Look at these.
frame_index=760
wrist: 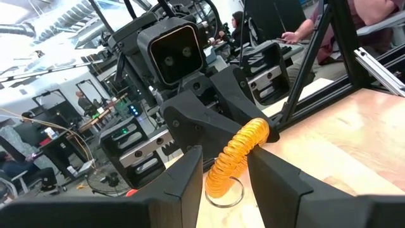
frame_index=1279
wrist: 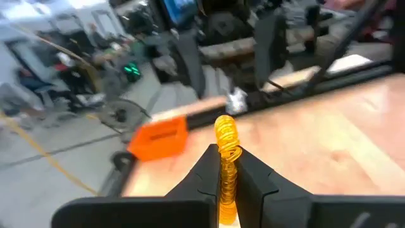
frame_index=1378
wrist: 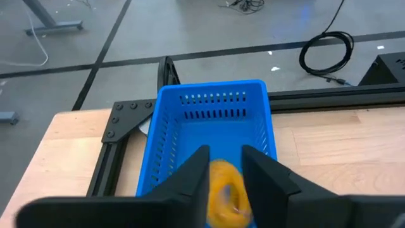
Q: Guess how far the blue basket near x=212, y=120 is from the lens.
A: 0.25 m
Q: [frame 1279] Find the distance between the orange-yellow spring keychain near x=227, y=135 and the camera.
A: 0.09 m
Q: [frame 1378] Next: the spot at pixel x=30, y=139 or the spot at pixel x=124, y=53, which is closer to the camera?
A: The spot at pixel x=30, y=139
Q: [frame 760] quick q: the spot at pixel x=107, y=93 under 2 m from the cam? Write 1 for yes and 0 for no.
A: 0
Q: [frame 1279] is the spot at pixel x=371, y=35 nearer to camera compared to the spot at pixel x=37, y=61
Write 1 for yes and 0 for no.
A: 1
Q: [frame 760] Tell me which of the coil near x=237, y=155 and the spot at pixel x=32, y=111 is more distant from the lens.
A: The spot at pixel x=32, y=111
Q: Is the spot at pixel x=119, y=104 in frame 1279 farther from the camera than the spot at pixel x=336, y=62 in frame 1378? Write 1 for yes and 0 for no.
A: 1
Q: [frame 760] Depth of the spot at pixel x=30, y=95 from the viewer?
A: 4.10 m
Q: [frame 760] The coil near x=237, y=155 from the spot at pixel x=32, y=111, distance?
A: 5.25 m
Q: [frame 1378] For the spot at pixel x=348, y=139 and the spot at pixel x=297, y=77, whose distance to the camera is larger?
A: The spot at pixel x=297, y=77
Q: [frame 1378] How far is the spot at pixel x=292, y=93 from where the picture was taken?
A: 0.24 m
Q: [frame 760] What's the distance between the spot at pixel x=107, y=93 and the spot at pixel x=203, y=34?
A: 5.22 m
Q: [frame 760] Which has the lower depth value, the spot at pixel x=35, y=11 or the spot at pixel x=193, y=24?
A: The spot at pixel x=193, y=24
